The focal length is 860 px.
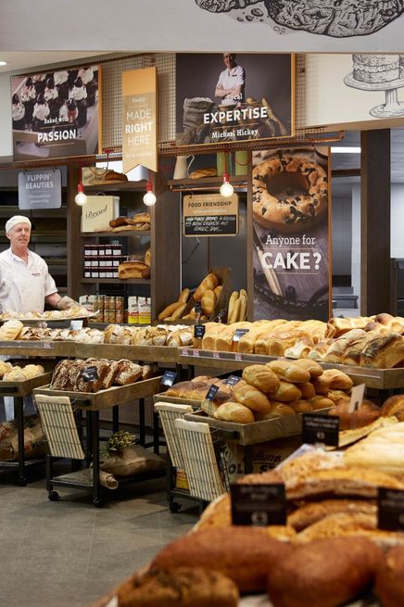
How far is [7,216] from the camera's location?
1065 cm

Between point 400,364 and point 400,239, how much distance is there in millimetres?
13604

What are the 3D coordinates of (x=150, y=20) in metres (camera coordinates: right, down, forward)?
(-0.18, -1.01, 3.06)

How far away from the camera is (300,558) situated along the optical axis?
1557 millimetres

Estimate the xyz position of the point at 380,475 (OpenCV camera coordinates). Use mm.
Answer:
(424, 410, 2046)

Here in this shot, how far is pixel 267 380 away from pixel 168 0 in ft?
6.43

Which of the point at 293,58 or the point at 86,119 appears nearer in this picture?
the point at 293,58

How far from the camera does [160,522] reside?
5.16m

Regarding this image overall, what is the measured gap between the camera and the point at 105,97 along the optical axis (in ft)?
27.0

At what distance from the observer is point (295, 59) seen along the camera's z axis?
696cm

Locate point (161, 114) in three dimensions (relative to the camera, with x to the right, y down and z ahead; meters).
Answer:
(-0.37, -1.72, 7.82)

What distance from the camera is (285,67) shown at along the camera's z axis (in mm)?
6943

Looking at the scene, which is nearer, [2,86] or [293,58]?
[293,58]

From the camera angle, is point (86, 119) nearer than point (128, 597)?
No

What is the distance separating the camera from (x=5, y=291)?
7.69 m

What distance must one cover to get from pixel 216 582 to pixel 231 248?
773 cm

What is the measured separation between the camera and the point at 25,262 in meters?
7.79

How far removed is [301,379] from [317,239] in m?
3.10

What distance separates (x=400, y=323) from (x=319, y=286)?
2254 mm

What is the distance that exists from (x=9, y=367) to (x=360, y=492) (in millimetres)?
4680

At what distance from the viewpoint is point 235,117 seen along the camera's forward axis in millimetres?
7200

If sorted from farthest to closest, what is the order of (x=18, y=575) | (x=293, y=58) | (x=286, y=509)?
1. (x=293, y=58)
2. (x=18, y=575)
3. (x=286, y=509)

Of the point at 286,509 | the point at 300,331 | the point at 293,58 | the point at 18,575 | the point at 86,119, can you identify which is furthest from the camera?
the point at 86,119
